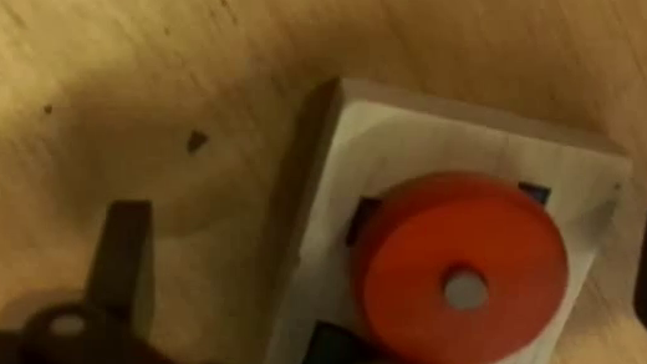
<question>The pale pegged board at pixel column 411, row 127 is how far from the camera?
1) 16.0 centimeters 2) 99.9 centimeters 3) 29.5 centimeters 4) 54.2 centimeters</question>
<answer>1</answer>
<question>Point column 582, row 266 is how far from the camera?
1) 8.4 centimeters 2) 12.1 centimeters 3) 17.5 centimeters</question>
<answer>3</answer>
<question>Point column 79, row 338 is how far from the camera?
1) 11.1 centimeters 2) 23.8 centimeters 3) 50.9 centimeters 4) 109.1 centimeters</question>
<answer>1</answer>
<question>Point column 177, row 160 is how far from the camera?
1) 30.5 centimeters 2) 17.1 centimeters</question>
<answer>2</answer>
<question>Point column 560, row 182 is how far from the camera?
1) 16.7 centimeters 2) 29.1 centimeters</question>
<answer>1</answer>
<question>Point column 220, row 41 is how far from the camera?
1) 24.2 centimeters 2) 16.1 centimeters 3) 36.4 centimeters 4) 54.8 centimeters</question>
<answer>2</answer>
